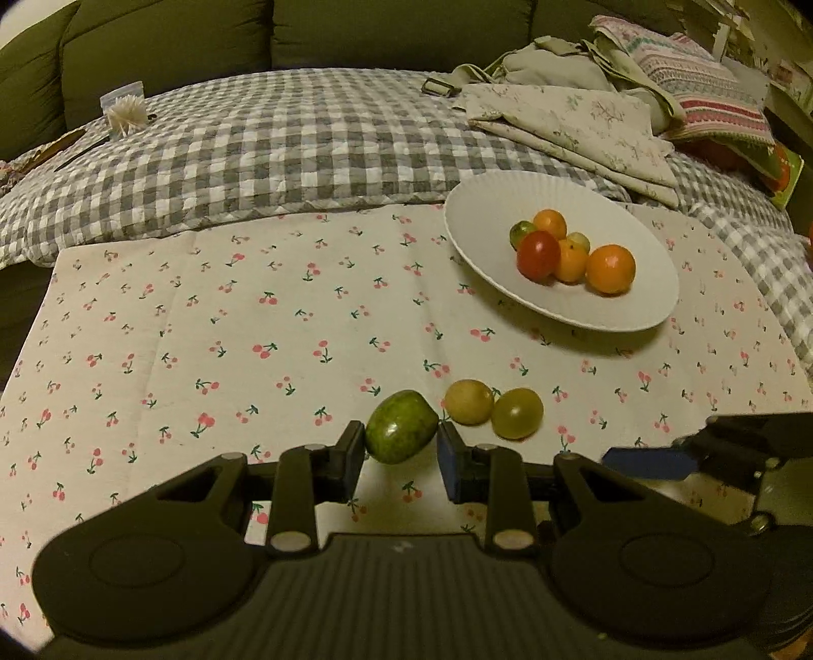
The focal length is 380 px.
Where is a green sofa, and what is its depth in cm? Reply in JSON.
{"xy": [355, 30], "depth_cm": 58.2}
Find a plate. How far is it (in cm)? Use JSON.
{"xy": [487, 202], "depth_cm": 32.3}
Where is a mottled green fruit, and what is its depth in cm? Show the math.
Position in the image: (398, 426)
Edge pixels: (371, 456), (426, 401)
Size in the image = sqrt((426 - 371)^2 + (456 - 401)^2) = 78 px
Actual size ≈ 3.1 cm
Depth = focal length * actual size / size in the image = 380 * 3.1 / 78 = 15.1 cm
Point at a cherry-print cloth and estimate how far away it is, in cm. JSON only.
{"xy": [254, 330], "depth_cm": 25.5}
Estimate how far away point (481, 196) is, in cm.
32.2
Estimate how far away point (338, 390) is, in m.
0.228
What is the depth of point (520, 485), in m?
0.081
